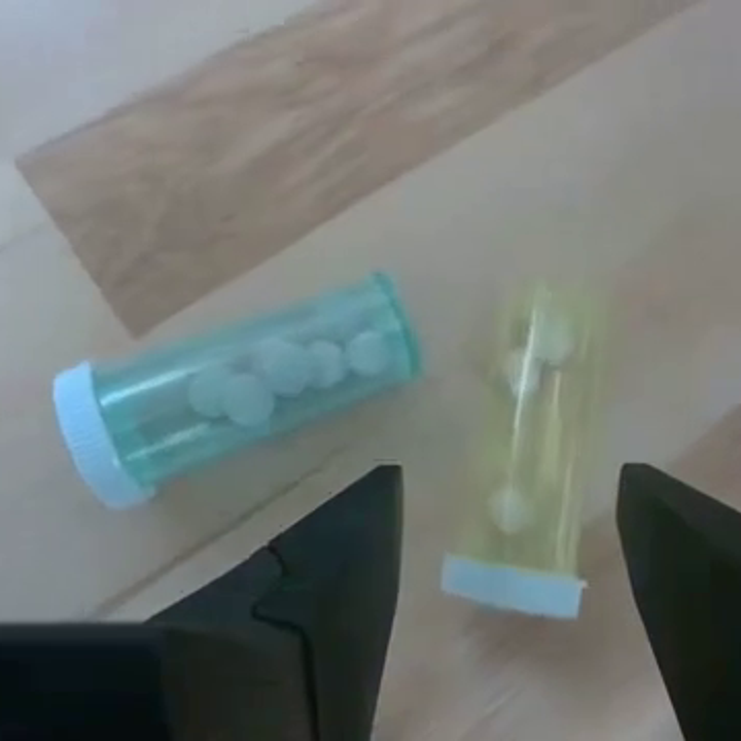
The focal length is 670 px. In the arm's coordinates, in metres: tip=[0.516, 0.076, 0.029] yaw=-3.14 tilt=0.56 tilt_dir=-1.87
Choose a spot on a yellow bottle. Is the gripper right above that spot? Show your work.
Yellow bottle: pixel (534, 447)
Where the gripper would land: (467, 487)
Error right in the picture ≈ 0.015 m
Error up in the picture ≈ 0.009 m
Picture right, in the arm's axes = (cos(yaw), sin(yaw)) = (cos(-3.14), sin(-3.14)) = (-1.000, -0.002)
Picture up, in the arm's axes = (-sin(yaw), cos(yaw)) = (0.002, -1.000)
Move = error right × picture right + error up × picture up = 0.015 × (-1.000, -0.002) + 0.009 × (0.002, -1.000) = (-0.015, -0.009) m
New position = tip + move = (0.516, 0.076) + (-0.015, -0.009) = (0.501, 0.067) m
Length of the move = √((-0.015)² + (-0.009)²) = 0.017 m
Lined up (within 0.02 m)? 0.017 < 0.02, so yes
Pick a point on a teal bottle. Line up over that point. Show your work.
Teal bottle: pixel (235, 387)
Where the gripper would land: (467, 487)
Error right in the picture ≈ -0.047 m
Error up in the picture ≈ 0.018 m
Picture right, in the arm's axes = (cos(yaw), sin(yaw)) = (cos(-3.14), sin(-3.14)) = (-1.000, -0.002)
Picture up, in the arm's axes = (-sin(yaw), cos(yaw)) = (0.002, -1.000)
Move = error right × picture right + error up × picture up = -0.047 × (-1.000, -0.002) + 0.018 × (0.002, -1.000) = (0.047, -0.018) m
New position = tip + move = (0.516, 0.076) + (0.047, -0.018) = (0.563, 0.058) m
Length of the move = √(0.047² + (-0.018)²) = 0.050 m
Already lined up (within 0.02 m)? 0.050 ≥ 0.02, so no
